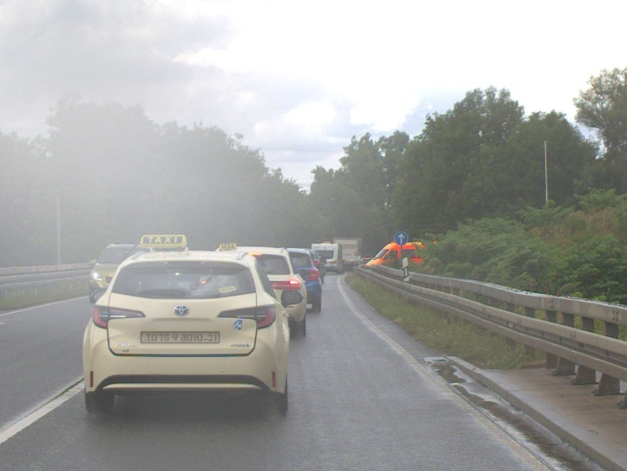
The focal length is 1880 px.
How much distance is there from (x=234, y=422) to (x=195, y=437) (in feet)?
3.06

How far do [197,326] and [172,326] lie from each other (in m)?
0.20

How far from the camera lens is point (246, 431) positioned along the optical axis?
1515 cm

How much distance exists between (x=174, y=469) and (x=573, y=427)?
12.5ft

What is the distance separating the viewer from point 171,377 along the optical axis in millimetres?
15126

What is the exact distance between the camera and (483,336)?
92.5 ft

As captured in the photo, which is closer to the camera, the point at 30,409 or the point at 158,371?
the point at 158,371

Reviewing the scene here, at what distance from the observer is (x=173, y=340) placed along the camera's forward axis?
15.3 metres

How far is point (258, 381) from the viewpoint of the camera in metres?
15.2

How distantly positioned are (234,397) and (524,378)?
517 centimetres

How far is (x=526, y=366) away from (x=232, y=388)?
7.44m

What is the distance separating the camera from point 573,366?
774 inches

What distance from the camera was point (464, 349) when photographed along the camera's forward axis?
2703 centimetres

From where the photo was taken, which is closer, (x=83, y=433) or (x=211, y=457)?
(x=211, y=457)

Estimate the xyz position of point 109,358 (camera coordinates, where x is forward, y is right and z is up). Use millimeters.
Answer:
(15213, -1651, -991)

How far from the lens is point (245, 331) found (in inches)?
599

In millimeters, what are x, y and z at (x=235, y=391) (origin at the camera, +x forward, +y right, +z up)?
(15188, -629, -1248)

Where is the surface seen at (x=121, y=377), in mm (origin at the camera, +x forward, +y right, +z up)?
(15152, -1555, -1141)

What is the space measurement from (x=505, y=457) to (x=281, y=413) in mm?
2875

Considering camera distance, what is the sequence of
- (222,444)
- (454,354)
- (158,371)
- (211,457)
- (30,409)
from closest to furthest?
(211,457) < (222,444) < (158,371) < (30,409) < (454,354)

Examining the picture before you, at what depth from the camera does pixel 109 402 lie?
1535 centimetres

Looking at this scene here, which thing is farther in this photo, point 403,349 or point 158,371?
point 403,349

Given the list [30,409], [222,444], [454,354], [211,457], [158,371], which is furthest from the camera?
[454,354]
